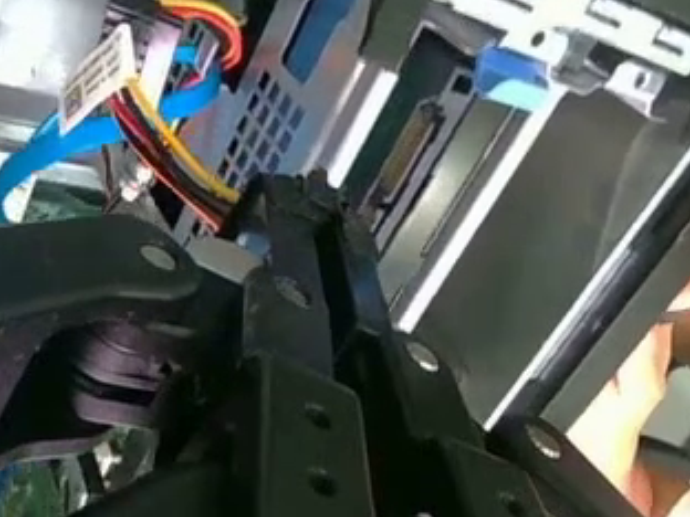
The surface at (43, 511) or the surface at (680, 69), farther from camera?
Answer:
the surface at (43, 511)
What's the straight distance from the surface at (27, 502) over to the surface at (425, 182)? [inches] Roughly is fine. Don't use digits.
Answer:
ten inches
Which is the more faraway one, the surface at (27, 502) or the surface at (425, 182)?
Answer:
the surface at (27, 502)
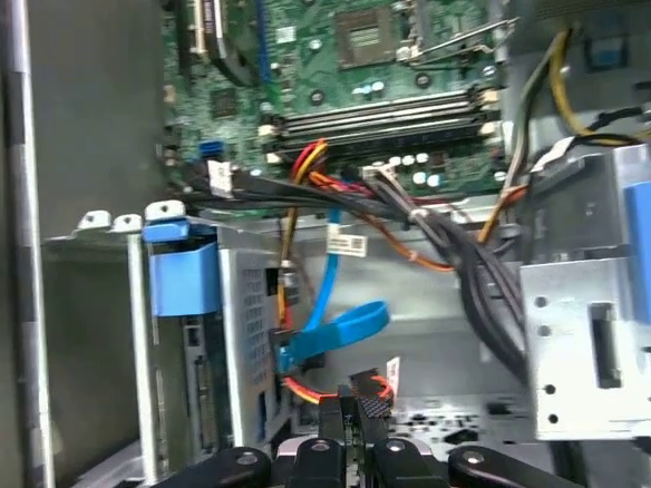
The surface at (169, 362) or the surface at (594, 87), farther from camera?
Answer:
the surface at (594, 87)
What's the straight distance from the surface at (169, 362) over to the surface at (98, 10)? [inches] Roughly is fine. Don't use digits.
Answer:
eight inches
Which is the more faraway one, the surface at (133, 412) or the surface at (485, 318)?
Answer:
the surface at (133, 412)
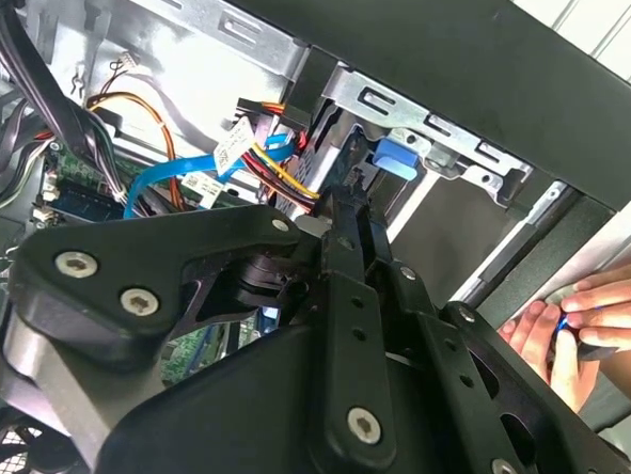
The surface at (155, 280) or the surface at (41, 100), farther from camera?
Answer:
the surface at (41, 100)
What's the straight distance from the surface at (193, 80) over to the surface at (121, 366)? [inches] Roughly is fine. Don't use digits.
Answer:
ten inches
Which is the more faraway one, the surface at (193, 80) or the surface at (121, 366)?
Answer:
the surface at (193, 80)
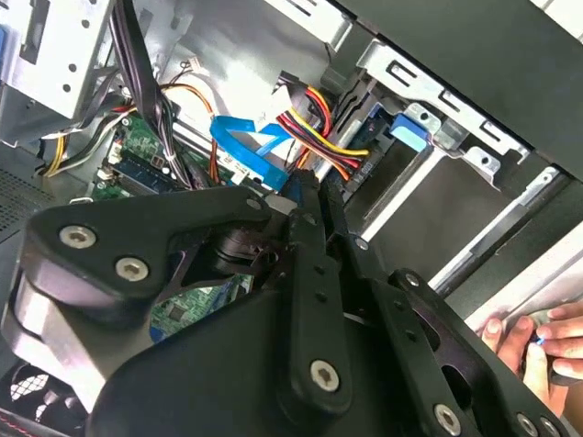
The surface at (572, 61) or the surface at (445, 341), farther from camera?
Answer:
the surface at (572, 61)
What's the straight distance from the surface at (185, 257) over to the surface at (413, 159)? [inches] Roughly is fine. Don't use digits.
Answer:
five inches
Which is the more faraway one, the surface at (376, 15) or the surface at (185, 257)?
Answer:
the surface at (376, 15)
